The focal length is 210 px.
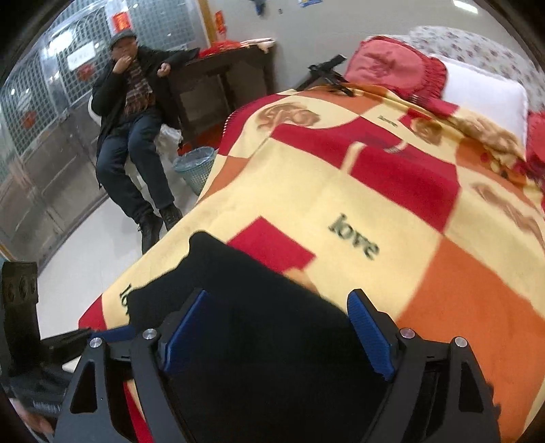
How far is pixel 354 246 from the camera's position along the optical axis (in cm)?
18.4

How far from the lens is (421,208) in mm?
167

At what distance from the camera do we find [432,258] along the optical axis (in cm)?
15.1

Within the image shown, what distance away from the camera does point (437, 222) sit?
6.15 inches

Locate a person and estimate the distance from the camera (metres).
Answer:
[133,119], 0.826 metres

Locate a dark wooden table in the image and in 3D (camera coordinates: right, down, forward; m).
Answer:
[221,78], at (-0.577, -1.642, 1.736)

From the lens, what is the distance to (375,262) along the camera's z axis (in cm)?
16.9

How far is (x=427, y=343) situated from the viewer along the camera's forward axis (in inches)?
2.41

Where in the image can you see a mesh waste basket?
[196,168]

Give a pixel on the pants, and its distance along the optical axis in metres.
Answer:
(258, 290), 0.152 metres

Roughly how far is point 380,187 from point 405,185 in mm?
27

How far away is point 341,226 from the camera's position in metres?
0.200

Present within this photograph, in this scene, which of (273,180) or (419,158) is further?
(419,158)

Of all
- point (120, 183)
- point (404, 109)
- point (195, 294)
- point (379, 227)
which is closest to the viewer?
point (195, 294)

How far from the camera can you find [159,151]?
1028 mm

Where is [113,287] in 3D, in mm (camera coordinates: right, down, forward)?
(-209, 70, 203)

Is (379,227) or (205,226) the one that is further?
(205,226)

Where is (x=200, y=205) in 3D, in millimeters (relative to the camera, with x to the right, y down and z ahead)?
(-98, -34, 255)

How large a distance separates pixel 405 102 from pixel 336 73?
0.889 feet

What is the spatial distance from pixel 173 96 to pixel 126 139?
16.06 inches

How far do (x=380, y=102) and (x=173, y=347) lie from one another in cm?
70.6
